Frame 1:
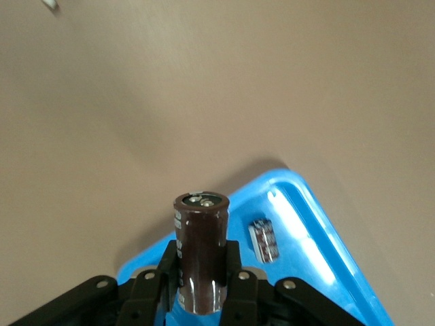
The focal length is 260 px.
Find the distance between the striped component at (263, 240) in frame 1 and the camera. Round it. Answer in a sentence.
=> It's about 31 centimetres away.
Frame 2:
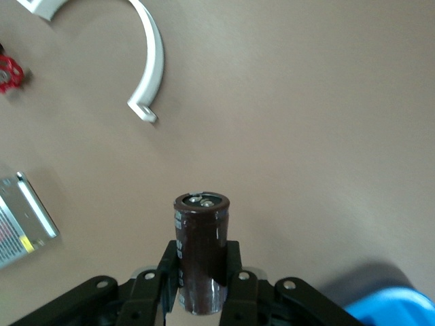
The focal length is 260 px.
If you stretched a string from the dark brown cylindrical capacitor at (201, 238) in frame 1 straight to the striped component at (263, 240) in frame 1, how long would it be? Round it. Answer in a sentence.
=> I get 20 centimetres.
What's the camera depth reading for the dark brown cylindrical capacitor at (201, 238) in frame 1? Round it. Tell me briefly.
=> 13 centimetres from the camera.
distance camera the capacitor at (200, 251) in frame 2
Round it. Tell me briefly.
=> Approximately 13 centimetres.
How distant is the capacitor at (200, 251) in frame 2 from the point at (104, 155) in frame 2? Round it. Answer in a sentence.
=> My estimate is 25 centimetres.
